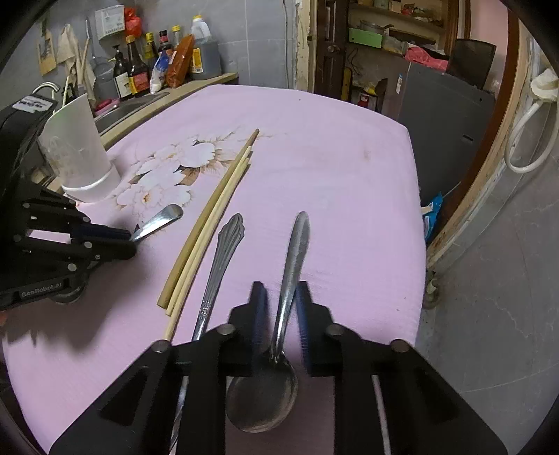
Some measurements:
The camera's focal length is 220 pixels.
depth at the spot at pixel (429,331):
0.721 meters.
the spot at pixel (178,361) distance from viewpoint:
0.065 meters.
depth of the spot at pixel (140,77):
0.491 meters.
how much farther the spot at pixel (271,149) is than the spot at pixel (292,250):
0.087 meters.
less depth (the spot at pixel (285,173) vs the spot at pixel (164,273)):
The spot at pixel (164,273).
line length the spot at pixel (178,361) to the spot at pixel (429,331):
1.058 meters.
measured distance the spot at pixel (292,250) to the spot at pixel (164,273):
0.096 meters.
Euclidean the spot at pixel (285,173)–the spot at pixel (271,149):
0.049 meters.
